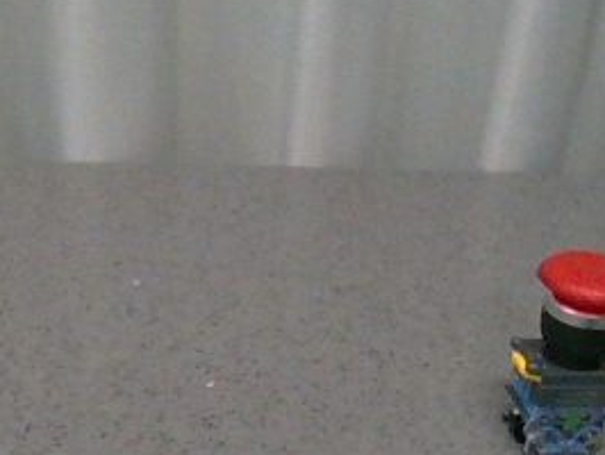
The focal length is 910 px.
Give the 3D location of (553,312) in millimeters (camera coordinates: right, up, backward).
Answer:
(93, -33, -352)

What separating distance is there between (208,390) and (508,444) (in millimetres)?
127

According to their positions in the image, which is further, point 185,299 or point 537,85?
point 537,85

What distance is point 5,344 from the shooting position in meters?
0.415

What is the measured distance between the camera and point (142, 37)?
0.639 metres

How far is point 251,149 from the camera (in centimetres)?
67.4

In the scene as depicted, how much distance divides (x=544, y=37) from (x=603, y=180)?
0.116 m

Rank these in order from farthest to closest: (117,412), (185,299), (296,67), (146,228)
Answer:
(296,67), (146,228), (185,299), (117,412)

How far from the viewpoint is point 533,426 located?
1.193 feet

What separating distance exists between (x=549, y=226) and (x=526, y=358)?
0.824 feet

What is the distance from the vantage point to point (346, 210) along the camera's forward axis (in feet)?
1.984

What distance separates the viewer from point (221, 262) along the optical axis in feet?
1.691

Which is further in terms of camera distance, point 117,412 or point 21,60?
point 21,60

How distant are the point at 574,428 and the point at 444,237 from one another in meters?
0.220

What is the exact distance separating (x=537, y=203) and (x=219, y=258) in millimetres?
238

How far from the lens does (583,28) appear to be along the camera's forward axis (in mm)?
667

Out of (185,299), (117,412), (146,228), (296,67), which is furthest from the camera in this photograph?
(296,67)

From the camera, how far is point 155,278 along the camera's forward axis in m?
0.491

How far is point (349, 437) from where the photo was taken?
0.369 metres

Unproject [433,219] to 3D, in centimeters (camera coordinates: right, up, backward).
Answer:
(8.2, 0.4, -60.1)

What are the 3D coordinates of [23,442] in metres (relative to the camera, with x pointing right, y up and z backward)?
(-0.111, -0.086, -0.348)

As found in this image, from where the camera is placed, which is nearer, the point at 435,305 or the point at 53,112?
the point at 435,305

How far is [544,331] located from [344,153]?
33.5cm
